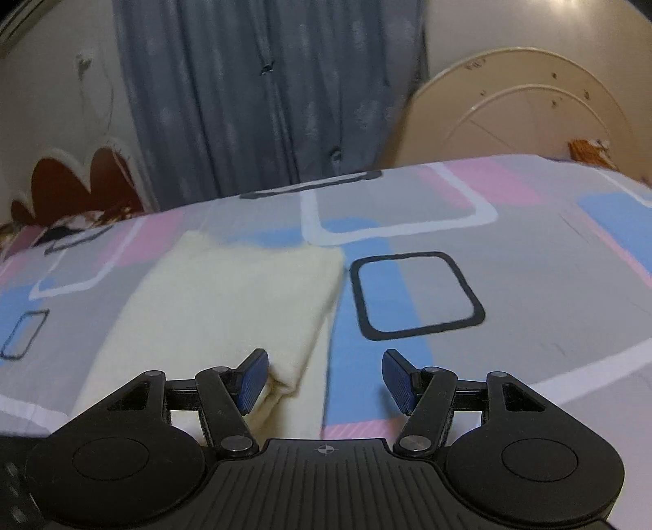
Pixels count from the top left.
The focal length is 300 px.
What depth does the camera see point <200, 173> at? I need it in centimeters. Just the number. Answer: 123.6
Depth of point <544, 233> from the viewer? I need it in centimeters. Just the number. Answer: 29.0
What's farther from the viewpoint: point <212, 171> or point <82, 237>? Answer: point <212, 171>
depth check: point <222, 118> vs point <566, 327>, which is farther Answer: point <222, 118>
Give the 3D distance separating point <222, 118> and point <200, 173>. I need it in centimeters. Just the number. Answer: 27.2
